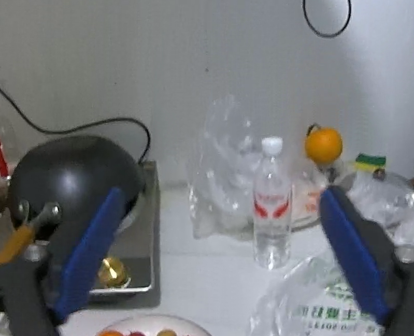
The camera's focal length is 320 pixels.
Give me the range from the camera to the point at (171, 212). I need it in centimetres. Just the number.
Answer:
72.8
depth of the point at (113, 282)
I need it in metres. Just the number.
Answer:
0.415
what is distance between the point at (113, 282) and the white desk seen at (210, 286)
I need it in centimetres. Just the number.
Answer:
16.4
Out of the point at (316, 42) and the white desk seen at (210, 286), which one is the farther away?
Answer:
point at (316, 42)
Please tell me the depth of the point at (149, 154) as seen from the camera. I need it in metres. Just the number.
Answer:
0.813
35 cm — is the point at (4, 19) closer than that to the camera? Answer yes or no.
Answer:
No.
